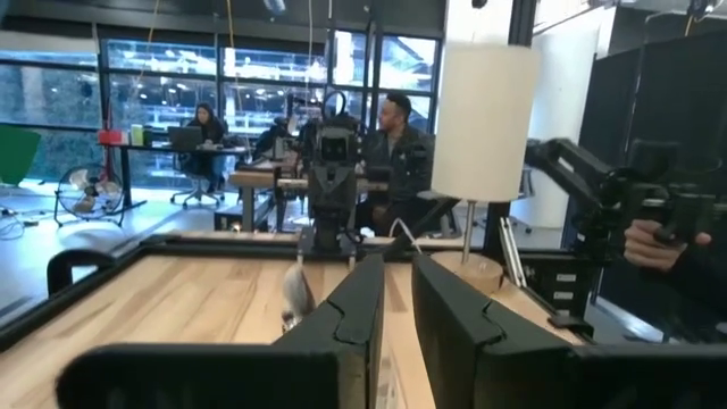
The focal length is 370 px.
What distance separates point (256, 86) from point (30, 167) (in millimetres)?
2810

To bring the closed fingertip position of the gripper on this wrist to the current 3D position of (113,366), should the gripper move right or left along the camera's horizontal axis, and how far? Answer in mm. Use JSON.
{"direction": "left", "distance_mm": 35}

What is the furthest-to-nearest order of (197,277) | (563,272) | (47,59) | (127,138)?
1. (47,59)
2. (127,138)
3. (563,272)
4. (197,277)

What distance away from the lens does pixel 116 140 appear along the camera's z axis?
3877 millimetres

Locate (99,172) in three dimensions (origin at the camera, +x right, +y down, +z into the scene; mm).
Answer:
(-2841, -383, 3885)

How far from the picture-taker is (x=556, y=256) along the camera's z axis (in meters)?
0.85

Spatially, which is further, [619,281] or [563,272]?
[619,281]

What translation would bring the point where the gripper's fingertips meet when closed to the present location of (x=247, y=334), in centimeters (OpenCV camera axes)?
(-17.0, 15.1, 38.4)

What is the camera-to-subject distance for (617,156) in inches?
101.03

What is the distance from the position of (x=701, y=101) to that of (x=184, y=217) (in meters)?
4.21

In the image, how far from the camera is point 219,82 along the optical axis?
4358mm

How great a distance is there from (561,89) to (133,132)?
14.794 ft

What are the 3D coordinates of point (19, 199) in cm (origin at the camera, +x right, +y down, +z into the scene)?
(-365.1, -9.1, 384.4)

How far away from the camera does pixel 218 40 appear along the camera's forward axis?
4295 mm

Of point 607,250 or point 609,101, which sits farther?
point 609,101

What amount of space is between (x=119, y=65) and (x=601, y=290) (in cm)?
544.9

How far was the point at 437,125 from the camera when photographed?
66.7cm

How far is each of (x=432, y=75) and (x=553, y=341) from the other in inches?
193.27

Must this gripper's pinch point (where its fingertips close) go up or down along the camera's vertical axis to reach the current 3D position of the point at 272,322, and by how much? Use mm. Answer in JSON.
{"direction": "down", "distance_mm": 146}

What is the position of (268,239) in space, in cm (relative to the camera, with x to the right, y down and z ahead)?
(-22.9, 7.3, 86.7)

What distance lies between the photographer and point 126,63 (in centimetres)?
427.5

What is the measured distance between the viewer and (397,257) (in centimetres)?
80.4

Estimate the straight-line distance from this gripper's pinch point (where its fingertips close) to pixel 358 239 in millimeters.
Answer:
724

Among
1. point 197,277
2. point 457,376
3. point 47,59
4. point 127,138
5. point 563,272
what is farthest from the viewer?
point 47,59

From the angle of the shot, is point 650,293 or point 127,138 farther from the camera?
point 127,138

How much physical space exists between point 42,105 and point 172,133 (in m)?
1.85

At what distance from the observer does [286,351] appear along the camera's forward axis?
0.04 m
